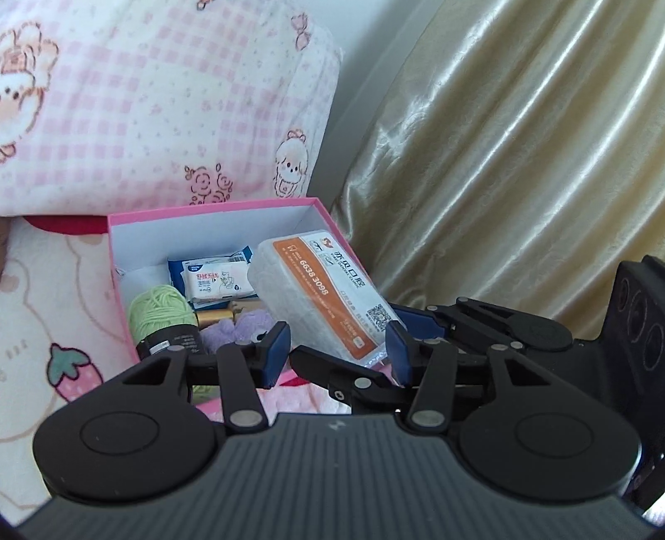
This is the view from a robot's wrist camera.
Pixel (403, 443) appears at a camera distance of 53mm.
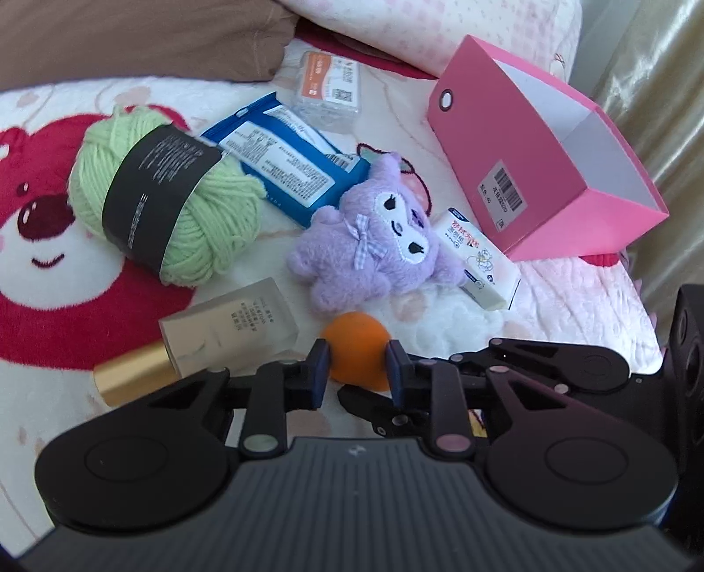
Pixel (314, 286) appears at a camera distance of 179mm.
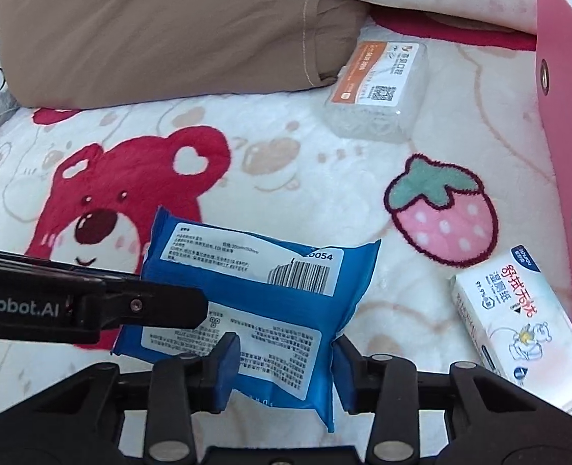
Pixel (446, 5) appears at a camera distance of 263mm.
